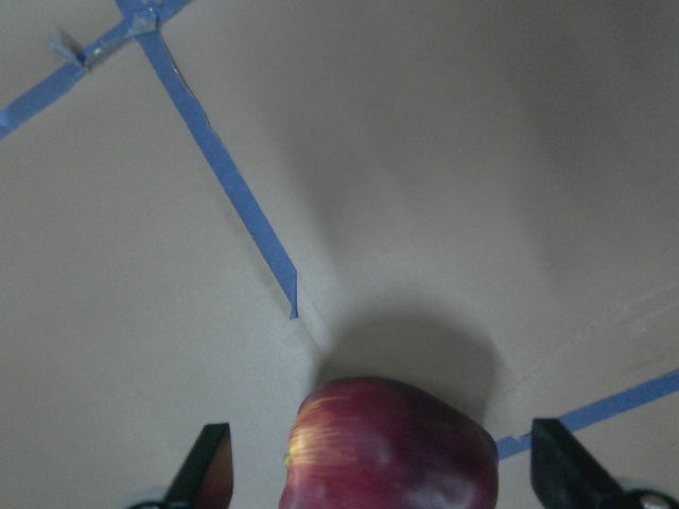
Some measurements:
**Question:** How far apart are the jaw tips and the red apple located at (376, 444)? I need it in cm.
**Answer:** Roughly 1.3 centimetres

